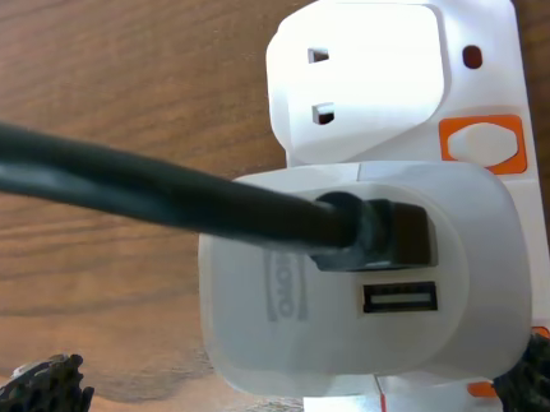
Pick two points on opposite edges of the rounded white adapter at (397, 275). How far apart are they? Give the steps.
Actual size ≈ 6.5 cm
Edges: (201, 287), (527, 268)
Size in pixels = √((527 - 201)² + (287 - 268)²) = 327 px
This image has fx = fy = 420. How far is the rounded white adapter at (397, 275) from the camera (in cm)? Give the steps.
Depth = focal length × actual size / size in pixels = 420 × 6.5 / 327 = 8.3 cm
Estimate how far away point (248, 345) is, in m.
0.09
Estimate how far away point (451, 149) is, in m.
0.11
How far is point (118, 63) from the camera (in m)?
0.18
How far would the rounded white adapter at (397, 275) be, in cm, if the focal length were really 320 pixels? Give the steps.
Depth = focal length × actual size / size in pixels = 320 × 6.5 / 327 = 6.4 cm
